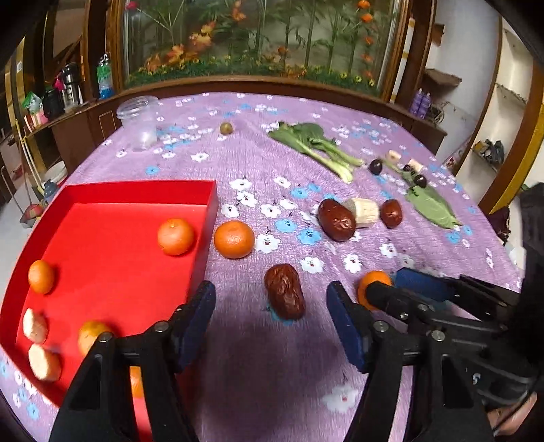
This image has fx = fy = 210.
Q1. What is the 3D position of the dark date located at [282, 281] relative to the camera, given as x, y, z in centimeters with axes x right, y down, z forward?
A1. (0.8, 3.7, 14.4)

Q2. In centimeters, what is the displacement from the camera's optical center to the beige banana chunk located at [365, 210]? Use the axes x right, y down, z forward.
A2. (9.7, -1.9, 19.9)

